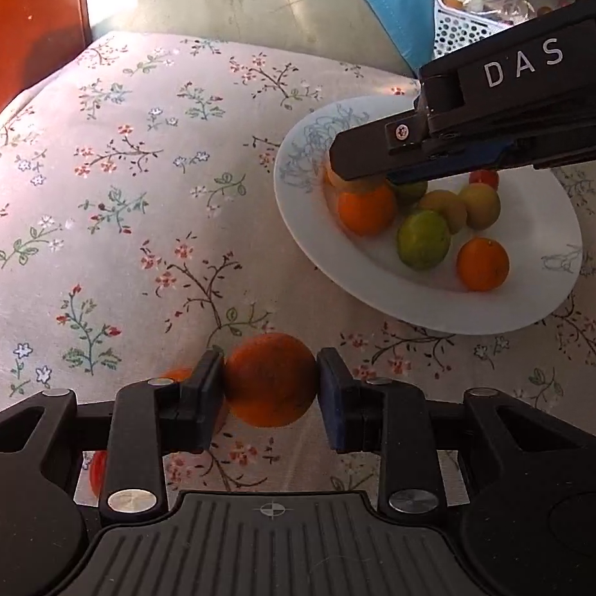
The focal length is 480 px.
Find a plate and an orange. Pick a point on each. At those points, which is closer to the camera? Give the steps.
Plate: at (539, 229), depth ≈ 28.1 cm
Orange: at (271, 377), depth ≈ 14.0 cm
Comparison: 14.0 < 28.1
Closer: orange
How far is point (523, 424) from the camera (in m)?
0.080
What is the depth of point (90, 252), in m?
0.258
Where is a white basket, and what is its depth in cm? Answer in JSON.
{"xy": [457, 29], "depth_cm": 111.4}
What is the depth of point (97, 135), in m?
0.322
